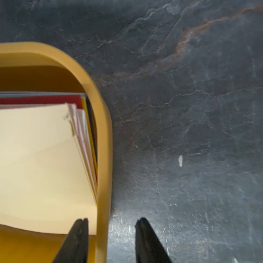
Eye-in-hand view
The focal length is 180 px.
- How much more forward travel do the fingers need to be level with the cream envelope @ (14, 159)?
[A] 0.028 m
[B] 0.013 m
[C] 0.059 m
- A
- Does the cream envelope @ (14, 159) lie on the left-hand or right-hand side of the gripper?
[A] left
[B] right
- A
